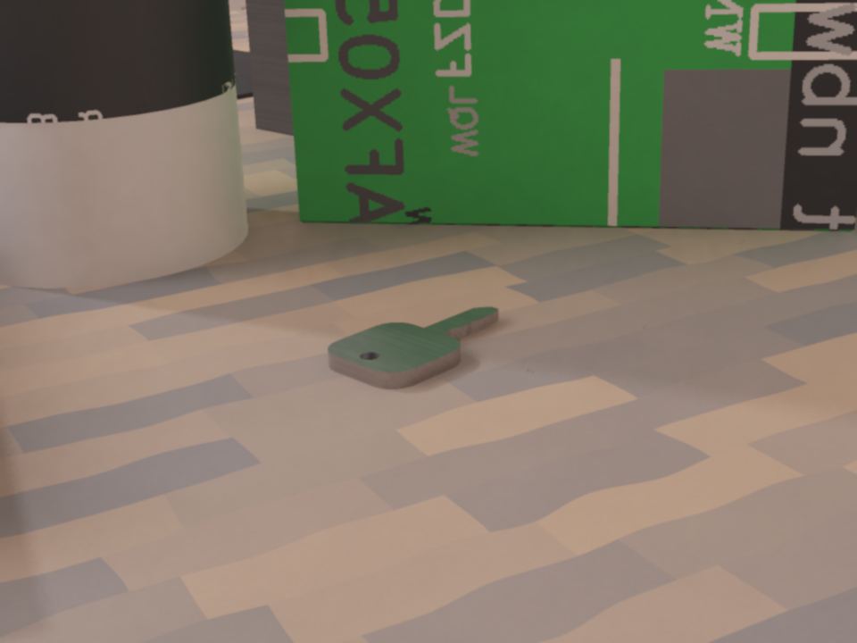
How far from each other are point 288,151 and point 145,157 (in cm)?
13.2

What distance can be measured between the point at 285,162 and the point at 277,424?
0.645 ft

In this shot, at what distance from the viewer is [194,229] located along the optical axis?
1.040 ft

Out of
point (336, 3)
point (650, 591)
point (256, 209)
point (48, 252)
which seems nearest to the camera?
point (650, 591)

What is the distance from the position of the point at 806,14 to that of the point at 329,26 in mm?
118

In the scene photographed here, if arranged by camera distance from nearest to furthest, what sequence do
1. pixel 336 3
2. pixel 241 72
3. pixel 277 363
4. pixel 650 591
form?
pixel 650 591, pixel 277 363, pixel 336 3, pixel 241 72

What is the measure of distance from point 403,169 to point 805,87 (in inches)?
4.10

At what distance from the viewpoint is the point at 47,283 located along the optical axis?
1.011 feet

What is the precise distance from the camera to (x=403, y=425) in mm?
232

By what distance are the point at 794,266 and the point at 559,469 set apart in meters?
0.119

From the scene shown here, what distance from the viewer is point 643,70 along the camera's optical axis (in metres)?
0.323

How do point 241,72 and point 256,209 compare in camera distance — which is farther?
point 241,72

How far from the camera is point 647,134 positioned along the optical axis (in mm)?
328

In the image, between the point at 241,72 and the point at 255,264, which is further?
the point at 241,72

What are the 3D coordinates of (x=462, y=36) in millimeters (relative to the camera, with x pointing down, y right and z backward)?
(-72, 9, -327)

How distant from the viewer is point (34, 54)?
0.288 m

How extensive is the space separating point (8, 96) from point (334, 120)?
85 millimetres

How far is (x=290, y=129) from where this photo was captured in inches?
17.82

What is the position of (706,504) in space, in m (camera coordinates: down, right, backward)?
(0.029, 0.044, -0.202)

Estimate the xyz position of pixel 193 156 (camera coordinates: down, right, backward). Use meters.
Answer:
(-0.040, -0.057, -0.312)

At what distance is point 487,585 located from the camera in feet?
0.599

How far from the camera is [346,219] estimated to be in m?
0.350
